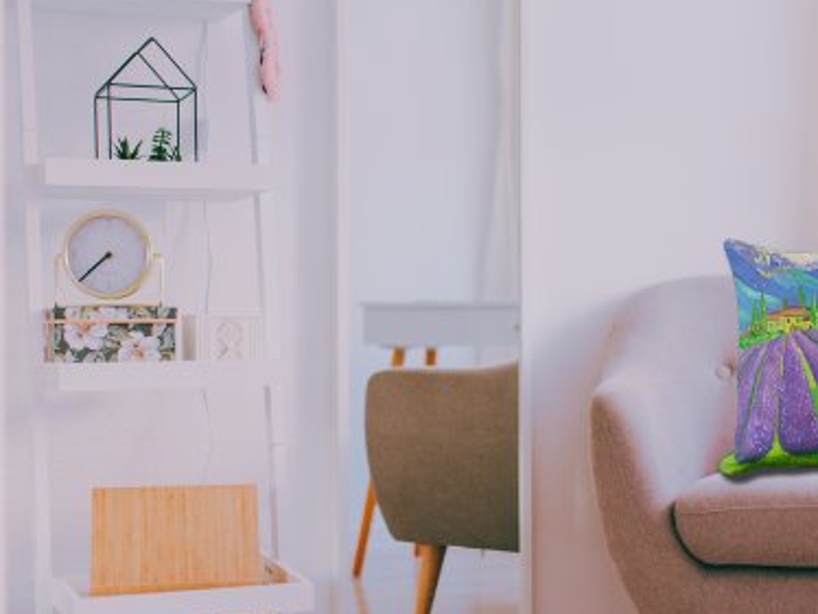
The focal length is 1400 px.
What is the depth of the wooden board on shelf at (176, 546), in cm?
207.4
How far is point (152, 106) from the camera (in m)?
2.434
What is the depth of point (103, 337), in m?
2.178
